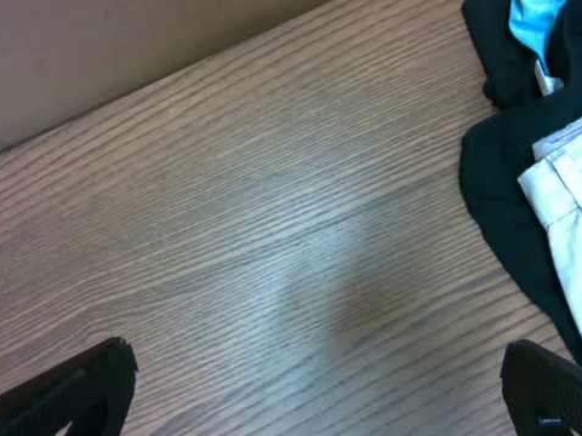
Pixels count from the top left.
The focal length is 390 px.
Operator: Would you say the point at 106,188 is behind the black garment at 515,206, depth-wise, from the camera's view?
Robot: yes
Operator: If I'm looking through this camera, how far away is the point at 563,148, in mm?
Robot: 252 millimetres
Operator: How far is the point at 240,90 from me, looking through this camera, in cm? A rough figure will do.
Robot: 33 centimetres
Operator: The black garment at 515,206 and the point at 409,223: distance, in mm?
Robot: 77 millimetres
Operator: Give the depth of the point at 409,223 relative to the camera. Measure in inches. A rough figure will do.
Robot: 12 inches
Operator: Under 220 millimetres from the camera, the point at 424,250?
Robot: no
